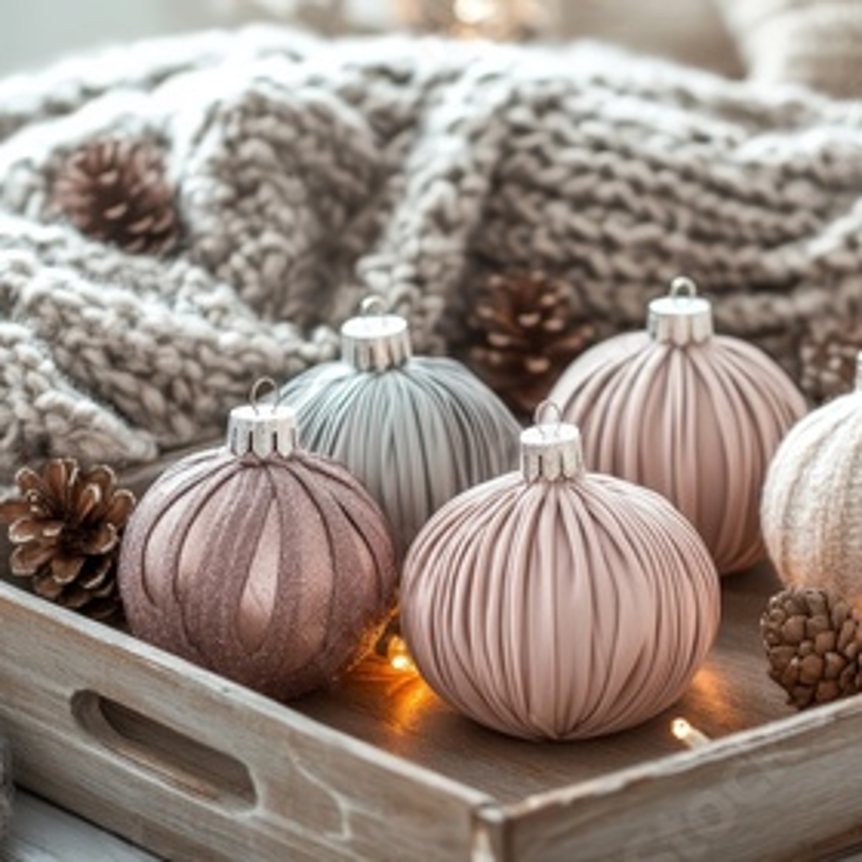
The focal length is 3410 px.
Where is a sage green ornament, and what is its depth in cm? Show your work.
Location: (401, 420)
Edge pixels: (321, 364), (481, 481)
Size in the image = √((481 - 321)² + (481 - 364)²) = 198 px
Actual size ≈ 6.1 cm
Distance from the camera = focal length · actual size / size in the image = 3410 · 6.1 / 198 = 105.1 cm
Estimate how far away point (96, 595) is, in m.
1.036
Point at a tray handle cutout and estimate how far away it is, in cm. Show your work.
Location: (164, 752)
Edge pixels: (72, 700), (257, 801)
Size in the image = √((257 - 72)² + (801 - 700)²) = 211 px
Actual size ≈ 6.1 cm
Distance from the camera = focal length · actual size / size in the image = 3410 · 6.1 / 211 = 98.6 cm
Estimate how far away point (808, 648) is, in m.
0.974
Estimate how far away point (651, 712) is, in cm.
98.1
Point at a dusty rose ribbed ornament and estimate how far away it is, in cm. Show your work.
Location: (558, 598)
Edge pixels: (404, 583), (718, 614)
Size in the image = √((718 - 404)² + (614 - 583)²) = 316 px
Actual size ≈ 8.9 cm
Distance from the camera = focal length · actual size / size in the image = 3410 · 8.9 / 316 = 96.0 cm
